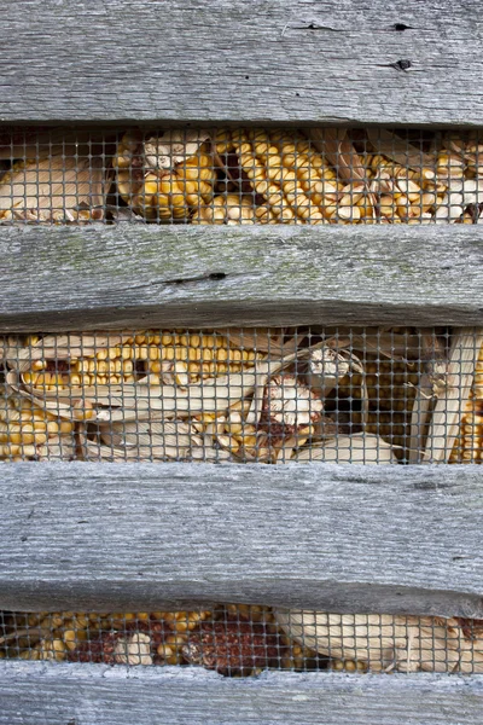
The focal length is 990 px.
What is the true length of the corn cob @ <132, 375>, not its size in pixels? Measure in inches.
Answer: 6.1 inches.
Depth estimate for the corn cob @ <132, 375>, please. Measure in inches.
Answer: 23.5 inches.
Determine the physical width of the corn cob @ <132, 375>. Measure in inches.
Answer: 2.0 inches.
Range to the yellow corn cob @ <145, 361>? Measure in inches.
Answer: 23.6 inches.
